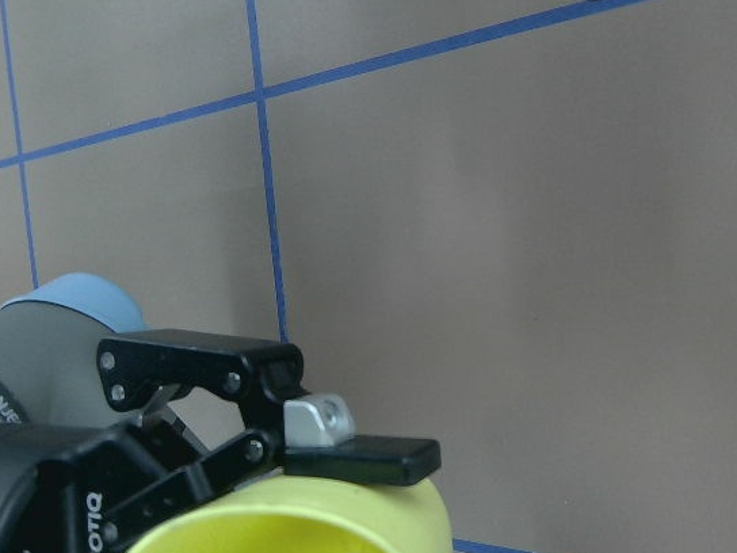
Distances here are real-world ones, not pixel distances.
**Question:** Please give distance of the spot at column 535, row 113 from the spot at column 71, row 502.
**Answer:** 374 mm

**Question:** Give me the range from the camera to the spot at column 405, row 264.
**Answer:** 516 mm

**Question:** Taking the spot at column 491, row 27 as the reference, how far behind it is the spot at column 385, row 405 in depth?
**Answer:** 83 mm

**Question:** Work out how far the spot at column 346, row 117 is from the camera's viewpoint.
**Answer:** 533 mm

